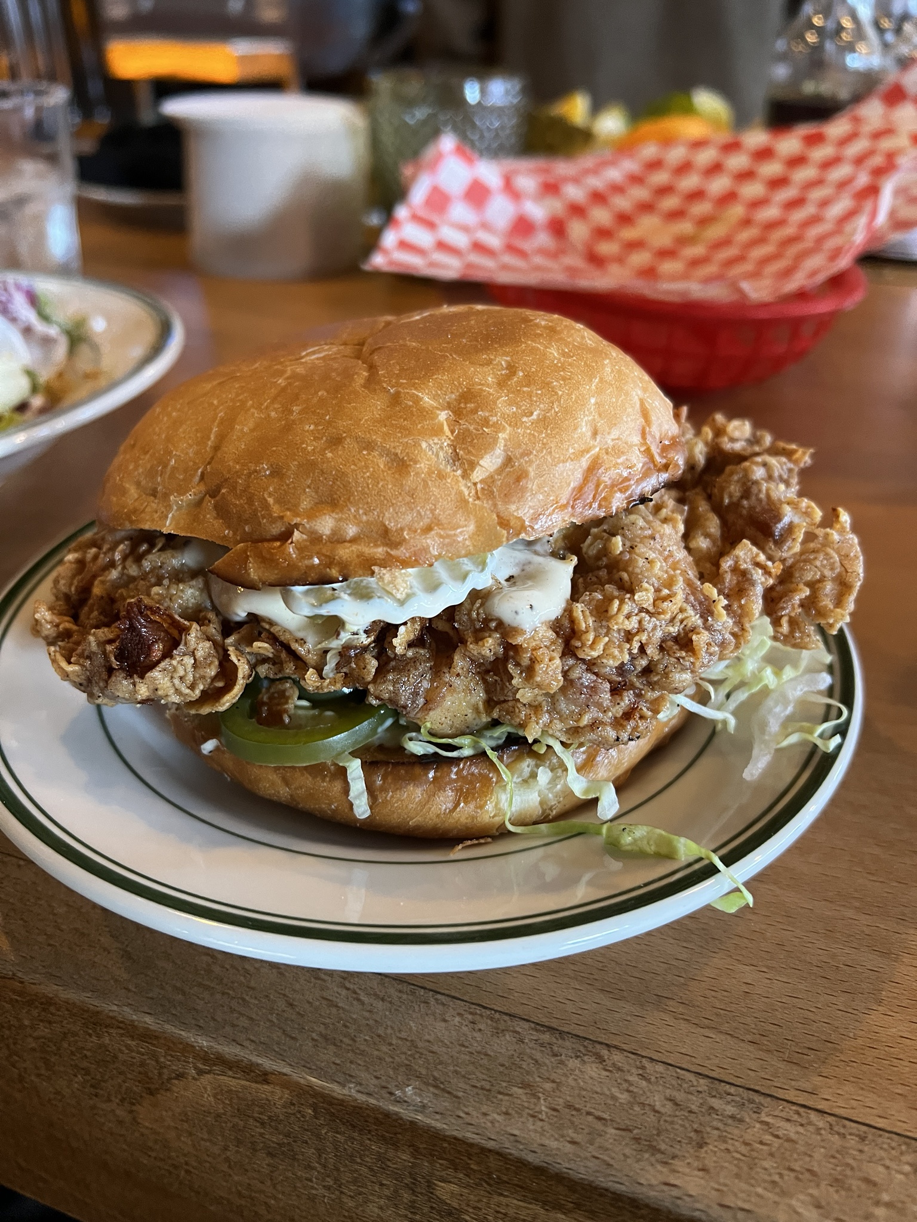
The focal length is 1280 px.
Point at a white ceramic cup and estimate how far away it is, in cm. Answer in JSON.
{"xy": [273, 181], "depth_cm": 60.3}
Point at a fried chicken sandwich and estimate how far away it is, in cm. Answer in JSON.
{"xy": [439, 568], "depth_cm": 28.1}
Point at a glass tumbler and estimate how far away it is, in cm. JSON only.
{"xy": [439, 113], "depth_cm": 63.4}
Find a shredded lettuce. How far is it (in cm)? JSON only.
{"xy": [646, 848], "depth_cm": 27.2}
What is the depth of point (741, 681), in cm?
31.5
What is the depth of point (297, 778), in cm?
29.0
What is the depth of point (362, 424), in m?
0.275
